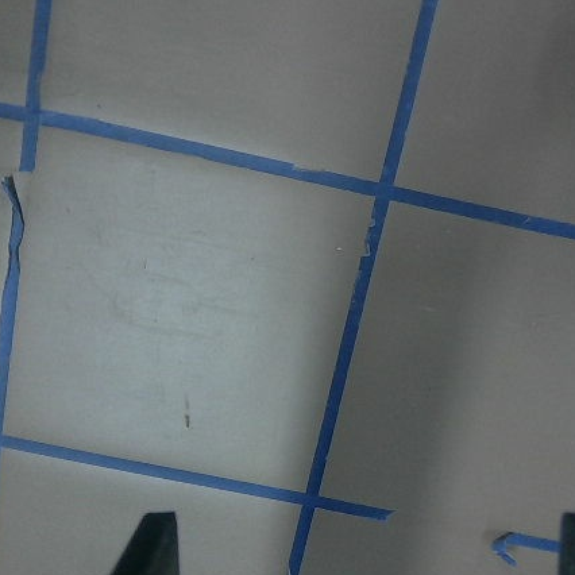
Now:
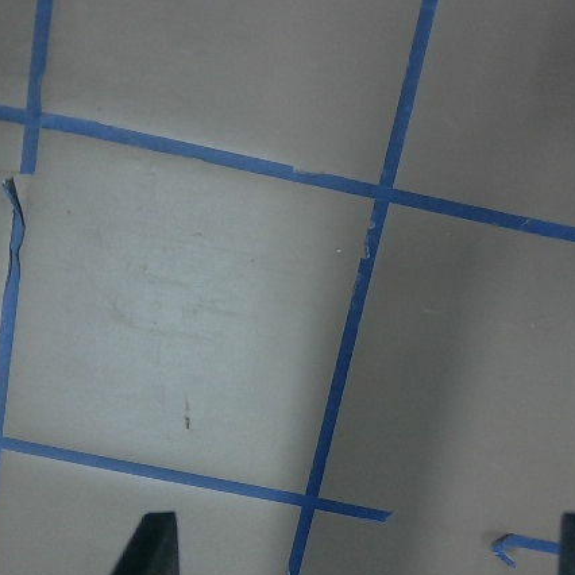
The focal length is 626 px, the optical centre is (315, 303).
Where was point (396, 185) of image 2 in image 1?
[396, 183]
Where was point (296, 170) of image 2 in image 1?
[296, 168]
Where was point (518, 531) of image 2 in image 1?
[519, 529]
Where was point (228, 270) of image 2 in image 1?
[228, 268]
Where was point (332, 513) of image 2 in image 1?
[333, 512]
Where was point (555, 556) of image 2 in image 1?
[556, 555]
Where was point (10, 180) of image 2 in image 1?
[9, 177]
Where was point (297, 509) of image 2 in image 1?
[298, 508]
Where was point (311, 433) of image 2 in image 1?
[311, 432]
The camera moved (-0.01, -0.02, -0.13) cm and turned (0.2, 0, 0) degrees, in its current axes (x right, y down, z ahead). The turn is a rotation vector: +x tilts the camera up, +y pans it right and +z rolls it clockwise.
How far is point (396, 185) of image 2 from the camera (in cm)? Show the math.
Same point in image 1: (396, 183)
Lens distortion: small
With the camera's turn undone = (396, 183) rotated by (-0.2, 0, 0) degrees = (396, 185)
Disparity in x = 396 - 396 = 0 px, too small to triangulate
Depth by eye ~ 42.9 cm
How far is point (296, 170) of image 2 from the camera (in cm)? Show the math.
Same point in image 1: (296, 168)
Lens distortion: small
With the camera's turn undone = (296, 168) rotated by (-0.2, 0, 0) degrees = (296, 170)
Disparity in x = 296 - 296 = 0 px, too small to triangulate
Depth by eye ~ 42.6 cm
